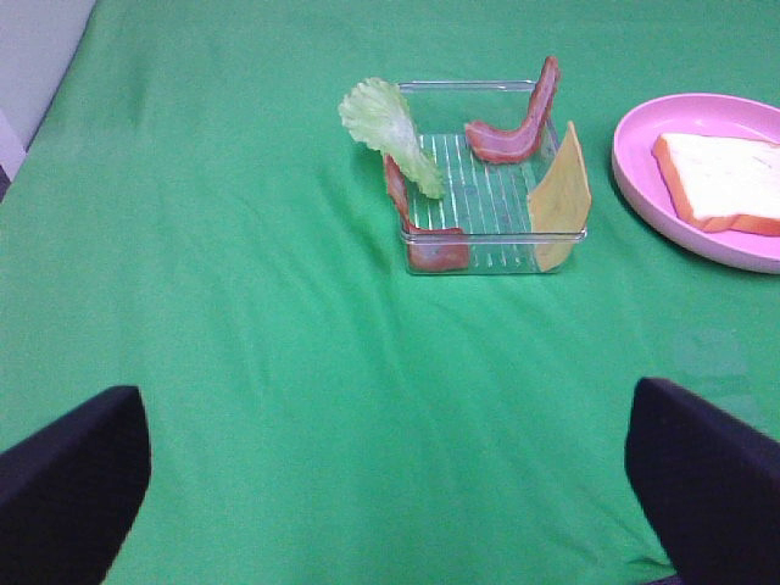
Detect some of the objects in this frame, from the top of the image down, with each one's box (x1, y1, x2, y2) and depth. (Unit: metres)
1. red bacon strip: [466, 56, 561, 163], 0.544 m
2. green lettuce leaf: [338, 77, 444, 199], 0.488 m
3. clear plastic basket: [400, 80, 586, 274], 0.511 m
4. pink plate: [612, 93, 780, 273], 0.529 m
5. yellow cheese slice: [528, 121, 592, 272], 0.461 m
6. bread slice: [652, 133, 780, 235], 0.487 m
7. red bacon strip: [384, 155, 469, 272], 0.443 m

